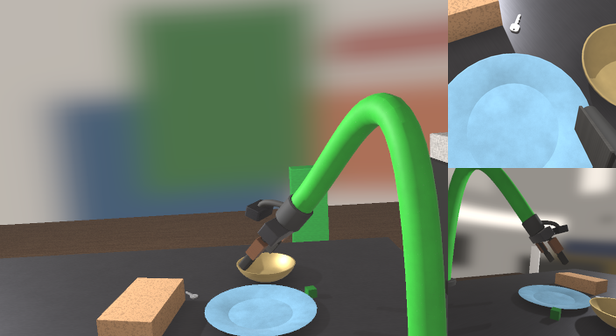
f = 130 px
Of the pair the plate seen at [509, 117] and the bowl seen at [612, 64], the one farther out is the bowl.
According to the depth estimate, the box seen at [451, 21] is 0.22 metres from the camera.
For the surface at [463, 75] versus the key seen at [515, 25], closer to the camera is the surface at [463, 75].
